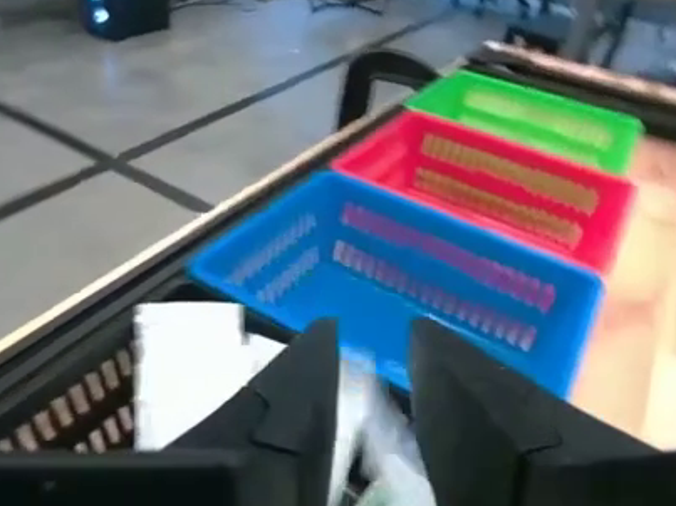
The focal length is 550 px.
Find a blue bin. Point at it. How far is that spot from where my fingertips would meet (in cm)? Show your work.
Where the fingertips would meet: at (375, 346), depth ~ 11.0 cm
Blue bin: at (349, 255), depth ~ 31.4 cm
Forward = object depth - fingertip depth = 31.4 - 11.0 = 20.4 cm
Right of the fingertips ~ 0.4 cm
Down from the fingertips ~ -1.7 cm
Total distance = sqrt(forward**2 + right**2 + down**2) = sqrt(20.4**2 + 0.4**2 + (-1.7)**2) = 20.5 cm
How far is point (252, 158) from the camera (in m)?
2.189
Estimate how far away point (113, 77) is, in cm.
271.9
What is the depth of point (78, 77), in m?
2.680
